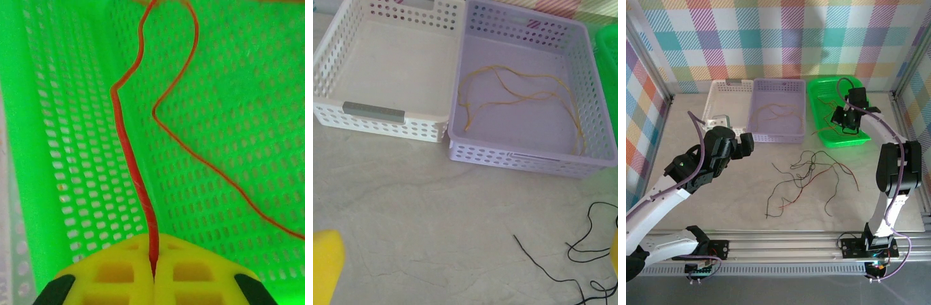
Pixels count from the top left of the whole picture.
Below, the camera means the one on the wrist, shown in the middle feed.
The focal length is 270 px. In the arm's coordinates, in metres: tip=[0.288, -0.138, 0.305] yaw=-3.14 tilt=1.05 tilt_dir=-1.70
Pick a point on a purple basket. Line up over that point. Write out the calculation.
Purple basket: pixel (533, 159)
Spot straight below the gripper: (424, 295)
Offset right in the image ~ 0.136 m
Offset up in the image ~ 0.172 m
Image right, in the arm's axes = (cos(yaw), sin(yaw)) = (cos(-3.14), sin(-3.14)) = (-1.000, -0.002)
Image up, in the arm's axes = (-sin(yaw), cos(yaw)) = (0.002, -1.000)
Move = offset right * image right + offset up * image up = 0.136 * (-1.000, -0.002) + 0.172 * (0.002, -1.000) = (-0.136, -0.172) m
Goal = tip + move = (0.288, -0.138) + (-0.136, -0.172) = (0.152, -0.310) m
Length of the move = sqrt((-0.136)**2 + (-0.172)**2) = 0.219 m
Already lined up (within 0.02 m)? 0.219 >= 0.02, so no
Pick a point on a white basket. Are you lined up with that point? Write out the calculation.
White basket: pixel (370, 115)
Spot straight below the gripper: (424, 295)
Offset right in the image ~ -0.097 m
Offset up in the image ~ 0.205 m
Image right, in the arm's axes = (cos(yaw), sin(yaw)) = (cos(-3.14), sin(-3.14)) = (-1.000, -0.002)
Image up, in the arm's axes = (-sin(yaw), cos(yaw)) = (0.002, -1.000)
Move = offset right * image right + offset up * image up = -0.097 * (-1.000, -0.002) + 0.205 * (0.002, -1.000) = (0.097, -0.205) m
Goal = tip + move = (0.288, -0.138) + (0.097, -0.205) = (0.385, -0.343) m
Length of the move = sqrt(0.097**2 + (-0.205)**2) = 0.227 m
Lined up (within 0.02 m)? 0.227 >= 0.02, so no
